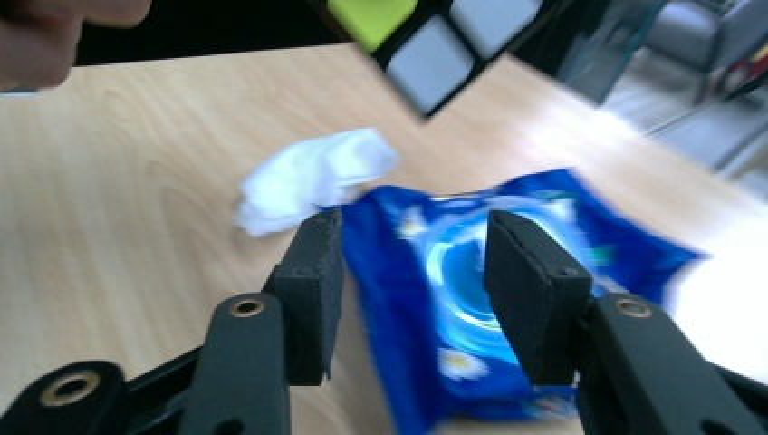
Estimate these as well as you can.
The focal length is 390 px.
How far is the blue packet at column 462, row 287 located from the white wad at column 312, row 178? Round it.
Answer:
0.11 metres
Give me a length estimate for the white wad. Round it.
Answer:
0.10 metres
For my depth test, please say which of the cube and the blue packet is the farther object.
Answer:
the blue packet
